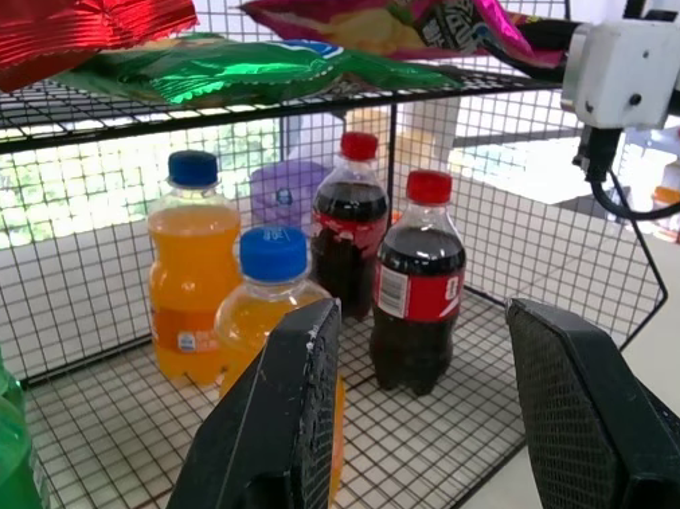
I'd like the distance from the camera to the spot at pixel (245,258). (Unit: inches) 9.5
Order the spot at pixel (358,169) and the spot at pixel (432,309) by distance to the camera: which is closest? spot at pixel (432,309)
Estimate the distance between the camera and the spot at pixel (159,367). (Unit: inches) 14.8
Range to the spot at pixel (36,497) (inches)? 8.0
